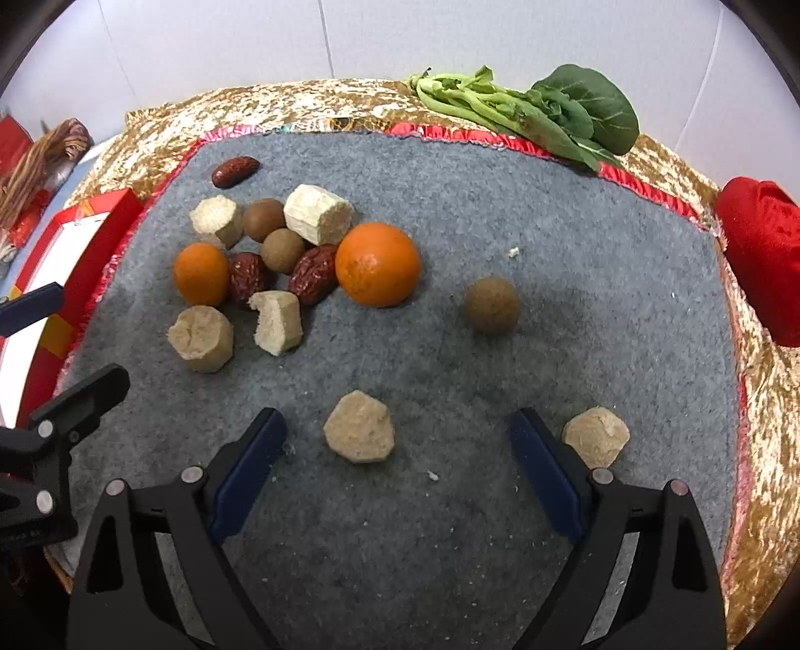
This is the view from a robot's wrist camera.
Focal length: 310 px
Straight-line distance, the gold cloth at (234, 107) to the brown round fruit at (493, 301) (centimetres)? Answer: 29.7
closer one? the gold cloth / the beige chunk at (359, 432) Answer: beige chunk
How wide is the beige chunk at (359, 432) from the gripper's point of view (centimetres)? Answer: 2.2
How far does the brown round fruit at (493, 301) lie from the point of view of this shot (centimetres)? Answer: 10.2
